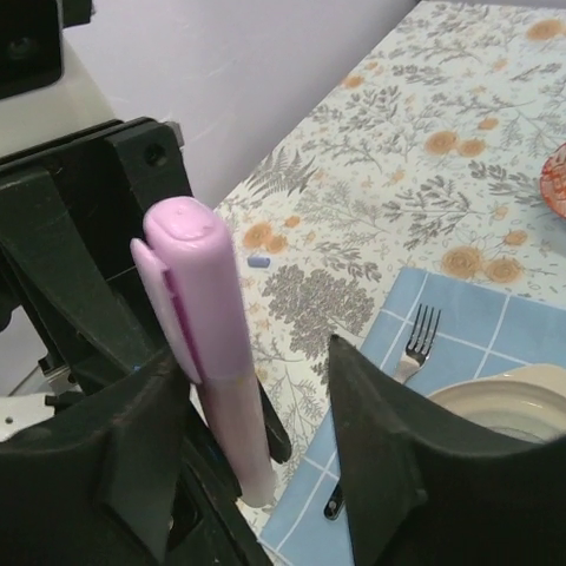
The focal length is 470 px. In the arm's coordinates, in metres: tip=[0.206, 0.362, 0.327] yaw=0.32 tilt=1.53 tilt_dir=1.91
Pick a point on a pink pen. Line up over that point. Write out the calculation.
Pink pen: at (186, 264)
Going straight down, the gripper lands at: (453, 518)
Gap right in the image: about 0.019 m (as if seen from straight overhead; perspective puts the point's pixel left of the landing spot)
Gap up in the image: about -0.017 m (as if seen from straight overhead; perspective puts the point's pixel above the landing spot)
Image right, in the arm's axes = (cos(yaw), sin(yaw)) = (cos(0.32), sin(0.32)) = (0.949, 0.315)
Image up, in the arm's axes = (-sin(yaw), cos(yaw)) = (-0.315, 0.949)
Move = gap right * image right + gap up * image up = 0.019 * (0.949, 0.315) + (-0.017) * (-0.315, 0.949) = (0.023, -0.010) m
New position = tip + move = (0.206, 0.362) + (0.023, -0.010) = (0.229, 0.352) m
Length of the move = sqrt(0.023^2 + (-0.010)^2) = 0.025 m
Lined up before the move (within 0.02 m)? 0.025 >= 0.02, so no
